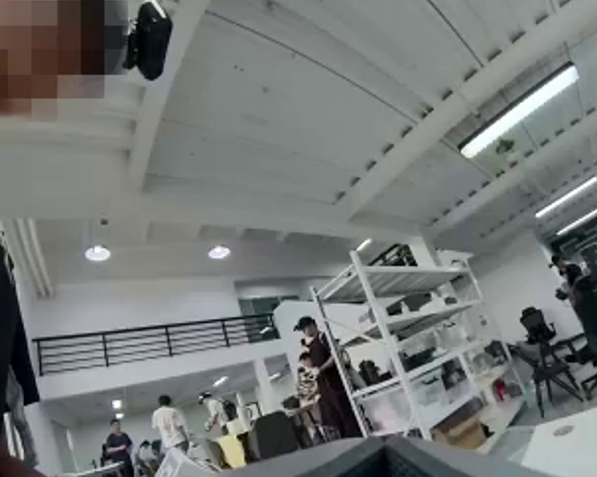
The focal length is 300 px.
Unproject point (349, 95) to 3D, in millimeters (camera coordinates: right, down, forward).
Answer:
(354, -1125, 2259)

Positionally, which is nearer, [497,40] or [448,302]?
[497,40]

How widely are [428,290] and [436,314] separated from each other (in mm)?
1274

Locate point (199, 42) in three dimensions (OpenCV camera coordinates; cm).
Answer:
(-62.2, -115.2, 169.2)

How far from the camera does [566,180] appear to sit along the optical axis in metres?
4.284

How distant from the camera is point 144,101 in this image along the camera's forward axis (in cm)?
175.0

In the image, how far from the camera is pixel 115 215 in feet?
7.027

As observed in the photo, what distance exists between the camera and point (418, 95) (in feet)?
7.503

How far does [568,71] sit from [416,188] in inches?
86.29

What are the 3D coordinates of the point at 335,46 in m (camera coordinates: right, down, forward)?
(0.188, -1.295, 1.886)

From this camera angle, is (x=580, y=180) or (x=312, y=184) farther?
(x=580, y=180)

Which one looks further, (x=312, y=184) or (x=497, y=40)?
(x=312, y=184)

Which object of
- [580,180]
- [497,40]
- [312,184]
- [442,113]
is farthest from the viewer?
[580,180]

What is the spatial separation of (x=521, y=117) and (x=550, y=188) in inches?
143.33

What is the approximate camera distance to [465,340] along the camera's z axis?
263.3 cm

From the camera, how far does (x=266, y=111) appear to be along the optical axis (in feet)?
7.367

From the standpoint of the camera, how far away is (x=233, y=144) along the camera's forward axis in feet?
8.002

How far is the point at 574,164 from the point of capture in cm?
381.2

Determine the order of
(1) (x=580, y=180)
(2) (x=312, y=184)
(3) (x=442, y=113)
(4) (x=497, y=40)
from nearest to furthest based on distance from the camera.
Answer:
(4) (x=497, y=40), (3) (x=442, y=113), (2) (x=312, y=184), (1) (x=580, y=180)

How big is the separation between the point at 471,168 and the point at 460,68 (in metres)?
1.732

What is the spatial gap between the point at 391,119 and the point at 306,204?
1.219 metres

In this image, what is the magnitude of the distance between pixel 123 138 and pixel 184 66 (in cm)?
66.0

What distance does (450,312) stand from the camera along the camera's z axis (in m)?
2.790
